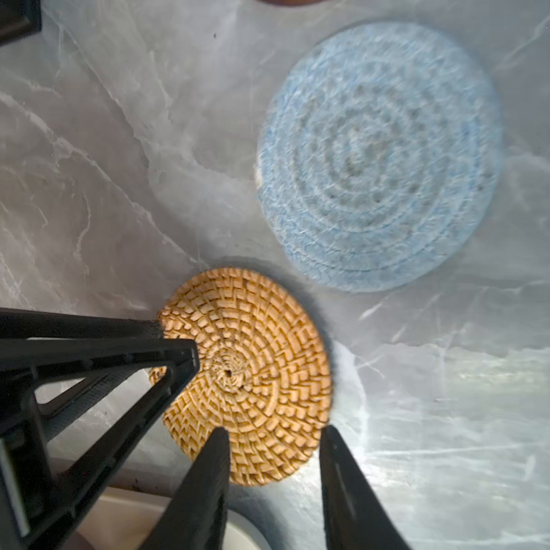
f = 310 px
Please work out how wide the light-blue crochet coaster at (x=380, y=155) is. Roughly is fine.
The span of the light-blue crochet coaster at (x=380, y=155) from edge to edge is 10 centimeters.
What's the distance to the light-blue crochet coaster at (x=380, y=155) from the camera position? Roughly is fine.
The depth of the light-blue crochet coaster at (x=380, y=155) is 14 centimeters.
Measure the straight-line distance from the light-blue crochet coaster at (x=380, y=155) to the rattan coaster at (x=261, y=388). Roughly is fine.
The distance from the light-blue crochet coaster at (x=380, y=155) to the rattan coaster at (x=261, y=388) is 12 centimeters.
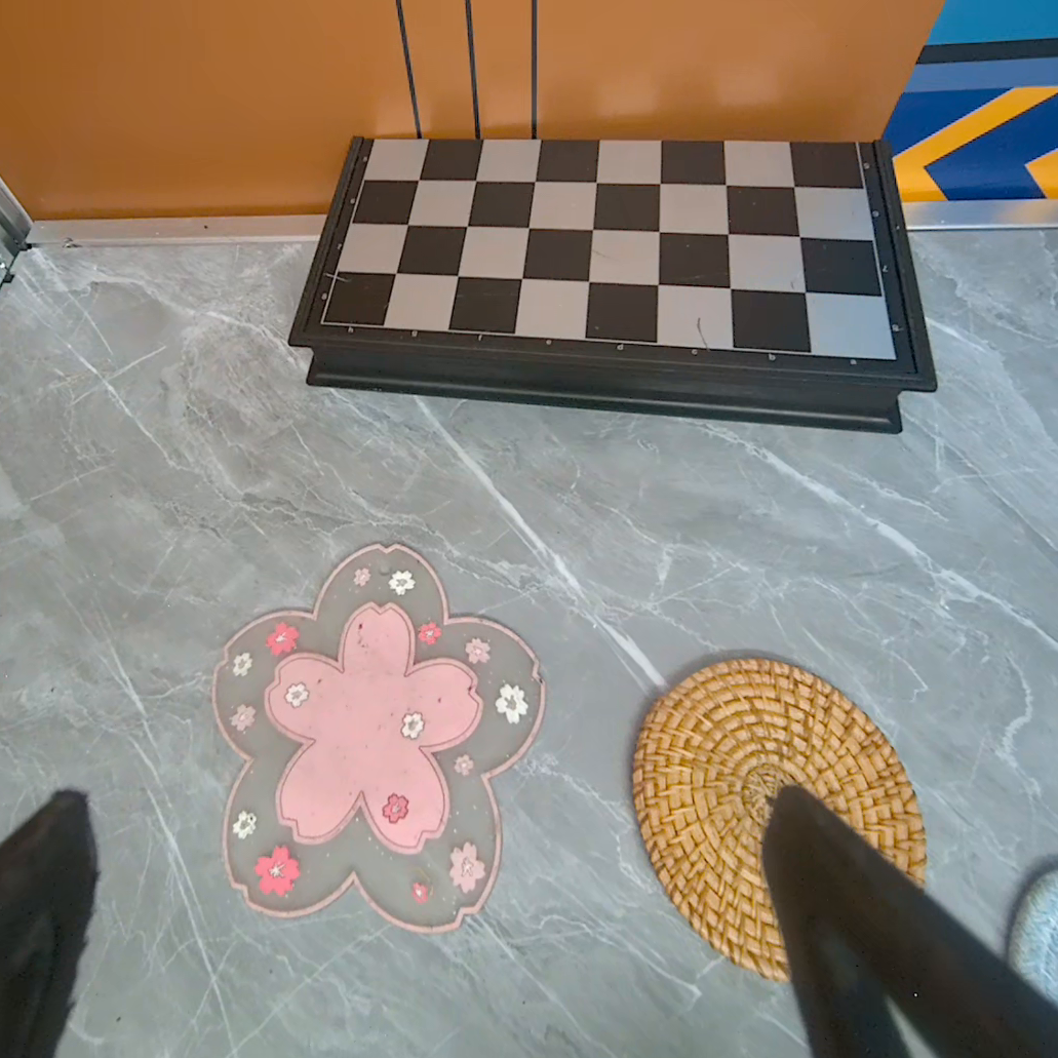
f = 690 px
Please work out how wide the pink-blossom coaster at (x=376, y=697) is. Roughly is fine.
The span of the pink-blossom coaster at (x=376, y=697) from edge to edge is 14 centimeters.
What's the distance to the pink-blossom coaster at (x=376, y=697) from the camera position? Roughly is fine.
The depth of the pink-blossom coaster at (x=376, y=697) is 32 centimeters.
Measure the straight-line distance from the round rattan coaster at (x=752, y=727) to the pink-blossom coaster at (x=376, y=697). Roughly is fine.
The distance from the round rattan coaster at (x=752, y=727) to the pink-blossom coaster at (x=376, y=697) is 16 centimeters.
